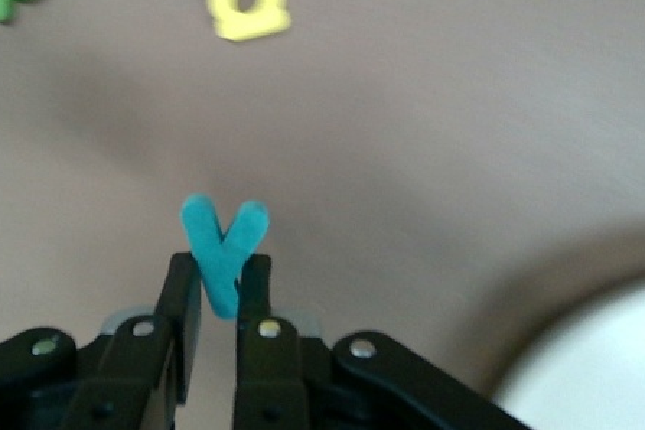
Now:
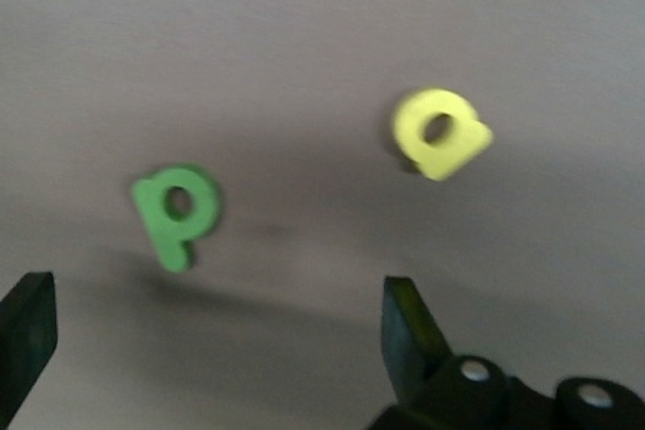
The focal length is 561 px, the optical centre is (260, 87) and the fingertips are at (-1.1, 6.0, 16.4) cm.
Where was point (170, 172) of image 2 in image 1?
out of view
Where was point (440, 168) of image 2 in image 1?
[235, 31]
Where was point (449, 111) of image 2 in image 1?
out of view
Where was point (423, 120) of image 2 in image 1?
out of view
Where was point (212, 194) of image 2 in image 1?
out of view
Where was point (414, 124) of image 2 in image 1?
out of view
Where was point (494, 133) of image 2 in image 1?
[289, 22]
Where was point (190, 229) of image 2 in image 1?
out of view
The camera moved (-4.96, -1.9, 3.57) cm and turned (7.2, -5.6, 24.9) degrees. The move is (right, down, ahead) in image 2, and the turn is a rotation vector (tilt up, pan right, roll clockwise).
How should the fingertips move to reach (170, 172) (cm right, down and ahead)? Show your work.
In image 1: out of view, so can't triangulate
Depth by eye ≈ 17.9 cm
Right of the camera = (x - centre x) × depth / focal length = (170 - 260) × 17.9 / 561 = -2.9 cm
Down from the camera = (y - centre y) × depth / focal length = (172 - 87) × 17.9 / 561 = 2.7 cm
From the fingertips = (right, down, depth) - fingertips = (-2.9, 2.7, 17.9) - (-1.1, 6.0, 16.4) = (-1.8, -3.3, 1.5) cm
Between the fingers? no
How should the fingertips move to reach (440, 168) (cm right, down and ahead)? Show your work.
In image 1: (235, 31)
Lens distortion: small
With the camera's turn undone = (235, 31) rotated by (-7.2, 5.6, -24.9) degrees = (282, 103)
Shift in x = 282 - 440 = -158 px
Pixels from centre = 282 - 260 = 22 px
Depth = (focal length × move right - pixels from centre × move ahead) / shift = (561 × (-4.96) - 22 × 3.57) / (-158) = (-2782.56 - 78.54) / (-158) = -2861.1 / (-158) = 18.1 cm
Right of the camera = (x - centre x) × depth / focal length = (440 - 260) × 18.1 / 561 = 5.8 cm
Down from the camera = (y - centre y) × depth / focal length = (168 - 87) × 18.1 / 561 = 2.6 cm
From the fingertips = (right, down, depth) - fingertips = (5.8, 2.6, 18.1) - (-1.1, 6.0, 16.4) = (6.9, -3.4, 1.7) cm
Between the fingers? no
